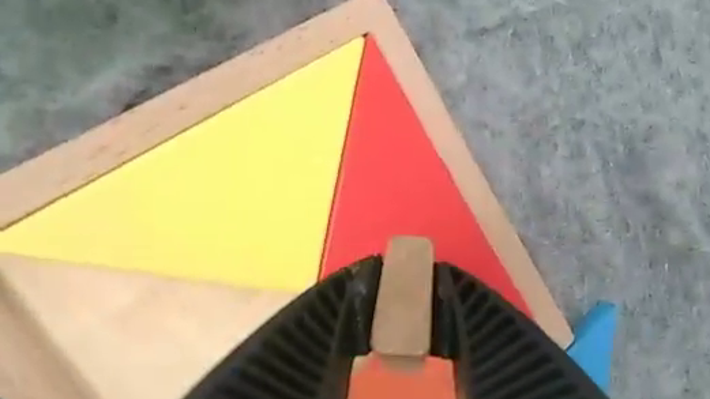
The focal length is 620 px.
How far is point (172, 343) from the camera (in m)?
0.15
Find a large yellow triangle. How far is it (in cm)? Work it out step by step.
Location: (225, 206)
Edges: (177, 137), (259, 287)
Span in the image = sqrt((259 - 177)**2 + (287 - 137)**2) = 171 px
Real span ~ 4.1 cm
Distance from the camera = focal length * real span / span in the image = 620 * 4.1 / 171 = 14.9 cm
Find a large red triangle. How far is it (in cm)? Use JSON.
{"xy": [395, 187], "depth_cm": 17.0}
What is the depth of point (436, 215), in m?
0.17
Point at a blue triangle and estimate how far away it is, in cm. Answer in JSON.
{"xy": [592, 346], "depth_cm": 20.3}
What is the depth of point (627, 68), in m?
0.23
